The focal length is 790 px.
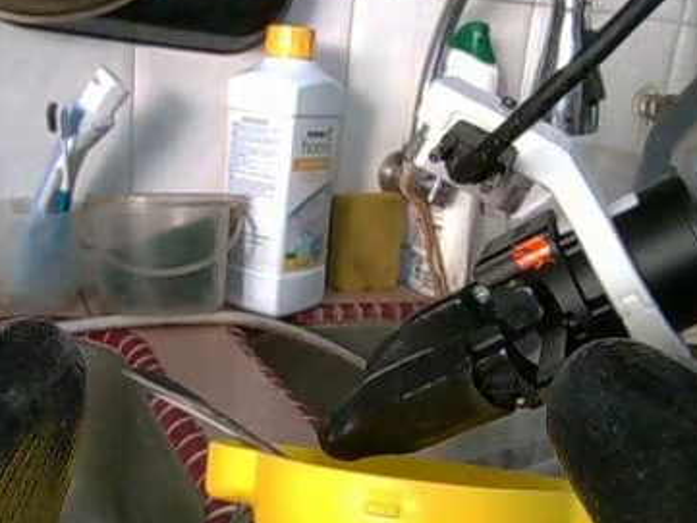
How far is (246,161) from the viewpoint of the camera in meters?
0.630

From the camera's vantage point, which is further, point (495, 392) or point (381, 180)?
point (381, 180)

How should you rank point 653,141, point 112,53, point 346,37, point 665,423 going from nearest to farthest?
point 665,423, point 112,53, point 346,37, point 653,141

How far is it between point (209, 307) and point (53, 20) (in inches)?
9.67

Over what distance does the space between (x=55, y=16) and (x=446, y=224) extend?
38.7cm

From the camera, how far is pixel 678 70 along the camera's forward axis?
90.1cm

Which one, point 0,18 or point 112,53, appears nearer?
point 0,18

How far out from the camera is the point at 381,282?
0.762 m

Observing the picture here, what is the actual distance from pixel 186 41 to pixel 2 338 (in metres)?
0.594

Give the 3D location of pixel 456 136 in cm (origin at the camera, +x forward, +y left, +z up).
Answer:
(24.3, -3.2, 3.8)

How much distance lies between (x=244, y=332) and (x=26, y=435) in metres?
0.553

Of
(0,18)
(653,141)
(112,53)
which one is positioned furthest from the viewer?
(653,141)

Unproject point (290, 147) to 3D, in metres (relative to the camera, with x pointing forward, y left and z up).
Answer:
(0.611, 0.047, 0.089)

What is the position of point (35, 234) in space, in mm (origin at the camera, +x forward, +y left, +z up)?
(570, 239, 21)

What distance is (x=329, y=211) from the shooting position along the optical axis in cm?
67.0

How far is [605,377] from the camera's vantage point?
95 millimetres

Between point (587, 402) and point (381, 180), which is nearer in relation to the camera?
point (587, 402)

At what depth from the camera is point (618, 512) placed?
0.088m

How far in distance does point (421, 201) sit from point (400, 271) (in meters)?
0.086

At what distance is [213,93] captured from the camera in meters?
0.678

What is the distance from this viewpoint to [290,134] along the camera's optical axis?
60.9 centimetres

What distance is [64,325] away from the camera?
555mm

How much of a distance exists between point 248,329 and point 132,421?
0.458 ft
